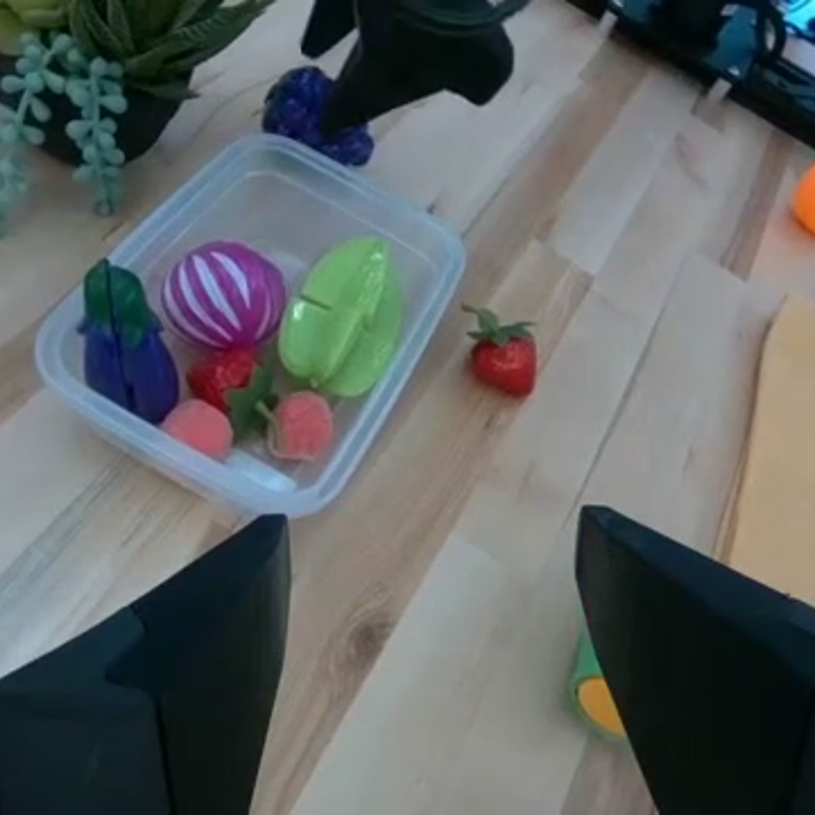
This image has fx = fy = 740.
[request] After turning the printed photo 360 degrees, which side of the blue-purple toy eggplant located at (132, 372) is the strawberry located at (503, 354) on, left or right?
[reply] right
[request] Pushing the leafy green plant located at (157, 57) from its left side in the image, would it travel toward the middle or the edge of the photo?
[reply] the middle
[request] Stitching this image onto the right end of a panorama, would the blue-purple toy eggplant sit nearer the stitch line than the far edge?
[reply] yes
[request] If this image loads line by line from the top down, which of the strawberry located at (503, 354) or the leafy green plant appears on screen first?
[reply] the leafy green plant
[request] In a horizontally flipped copy of this photo, which side of the leafy green plant would the strawberry located at (503, 354) be on: right or left?
[reply] left
[request] Once the picture is rotated 180 degrees, which would have the smaller top-origin y pixel value, the strawberry located at (503, 354) or the leafy green plant?
[reply] the strawberry
